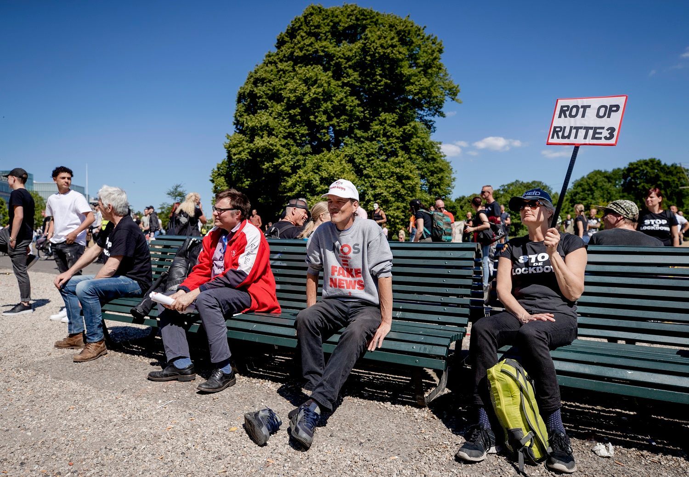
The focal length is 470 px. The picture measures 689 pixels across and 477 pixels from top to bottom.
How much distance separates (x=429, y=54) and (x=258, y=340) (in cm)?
2573

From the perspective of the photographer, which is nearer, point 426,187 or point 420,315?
point 420,315

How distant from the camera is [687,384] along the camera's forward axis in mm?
2803

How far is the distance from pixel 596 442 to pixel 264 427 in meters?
2.26

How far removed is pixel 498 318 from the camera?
3506 mm

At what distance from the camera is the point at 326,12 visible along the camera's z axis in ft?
85.0

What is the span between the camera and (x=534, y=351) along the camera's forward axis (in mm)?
3127

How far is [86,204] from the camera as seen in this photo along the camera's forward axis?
6.91 meters

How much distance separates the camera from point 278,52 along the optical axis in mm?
26078

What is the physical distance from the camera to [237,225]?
4645 mm

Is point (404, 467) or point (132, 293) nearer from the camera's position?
point (404, 467)

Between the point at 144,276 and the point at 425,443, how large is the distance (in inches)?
148

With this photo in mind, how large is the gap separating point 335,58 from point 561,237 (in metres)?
22.9

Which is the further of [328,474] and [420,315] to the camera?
[420,315]

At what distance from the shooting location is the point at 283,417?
3568 mm

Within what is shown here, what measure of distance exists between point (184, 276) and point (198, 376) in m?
1.12

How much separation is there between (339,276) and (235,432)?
4.81ft

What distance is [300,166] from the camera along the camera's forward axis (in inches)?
938

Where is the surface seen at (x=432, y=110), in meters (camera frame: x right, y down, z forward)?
(5.36, -7.77, 28.44)

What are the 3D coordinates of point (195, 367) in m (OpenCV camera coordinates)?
(-1.51, 1.31, 4.76)

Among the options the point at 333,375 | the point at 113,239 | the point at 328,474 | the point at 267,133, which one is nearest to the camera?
the point at 328,474

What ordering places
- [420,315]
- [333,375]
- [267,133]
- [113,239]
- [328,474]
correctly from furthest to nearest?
[267,133], [113,239], [420,315], [333,375], [328,474]

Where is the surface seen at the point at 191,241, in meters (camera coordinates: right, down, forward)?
(-1.72, 0.03, 5.26)
